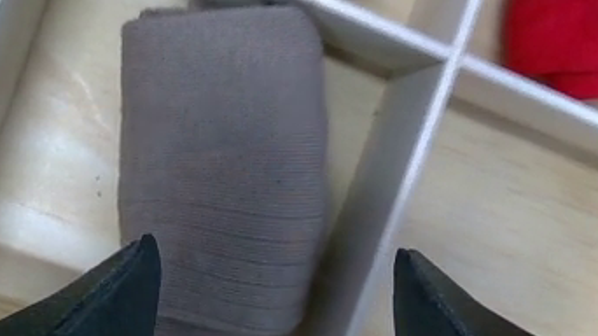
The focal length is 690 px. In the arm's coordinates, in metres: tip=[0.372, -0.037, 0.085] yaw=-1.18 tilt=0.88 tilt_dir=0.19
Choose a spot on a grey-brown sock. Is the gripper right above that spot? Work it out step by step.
Grey-brown sock: pixel (222, 144)
Spot straight below the gripper: (259, 248)
Gap right in the picture ≈ -0.010 m
Gap up in the picture ≈ 0.026 m
Picture right, in the arm's axes = (cos(yaw), sin(yaw)) = (cos(-1.18), sin(-1.18)) = (0.381, -0.925)
Picture up, in the arm's axes = (-sin(yaw), cos(yaw)) = (0.925, 0.381)
Move = gap right × picture right + gap up × picture up = -0.010 × (0.381, -0.925) + 0.026 × (0.925, 0.381) = (0.020, 0.019) m
Target = tip + move = (0.372, -0.037) + (0.020, 0.019) = (0.392, -0.018) m
Length of the move = √(0.020² + 0.019²) = 0.028 m
Lined up (within 0.02 m)? 0.028 ≥ 0.02, so no
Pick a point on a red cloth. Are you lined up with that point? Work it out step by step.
Red cloth: pixel (591, 21)
Spot straight below the gripper: (259, 248)
Gap right in the picture ≈ 0.097 m
Gap up in the picture ≈ 0.063 m
Picture right, in the arm's axes = (cos(yaw), sin(yaw)) = (cos(-1.18), sin(-1.18)) = (0.381, -0.925)
Picture up, in the arm's axes = (-sin(yaw), cos(yaw)) = (0.925, 0.381)
Move = gap right × picture right + gap up × picture up = 0.097 × (0.381, -0.925) + 0.063 × (0.925, 0.381) = (0.095, -0.066) m
Target = tip + move = (0.372, -0.037) + (0.095, -0.066) = (0.467, -0.103) m
Length of the move = √(0.095² + (-0.066)²) = 0.116 m
Lined up (within 0.02 m)? 0.116 ≥ 0.02, so no
